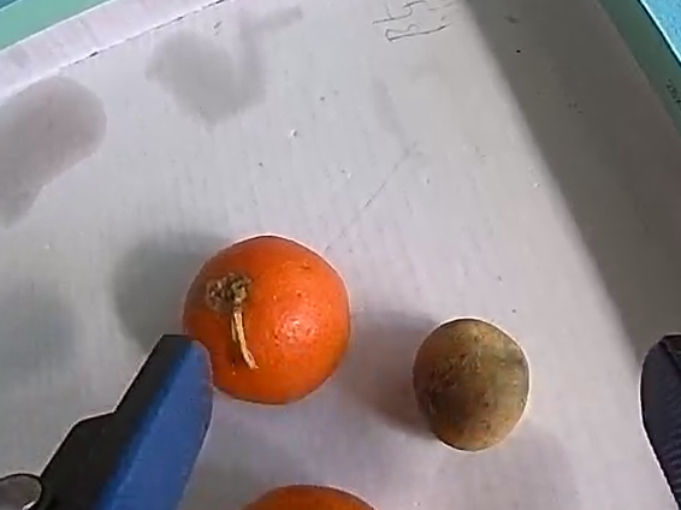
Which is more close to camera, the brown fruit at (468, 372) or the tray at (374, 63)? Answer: The brown fruit
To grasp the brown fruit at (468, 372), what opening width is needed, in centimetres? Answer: 2.3 centimetres
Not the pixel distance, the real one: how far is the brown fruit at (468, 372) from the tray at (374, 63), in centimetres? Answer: 9.8 centimetres
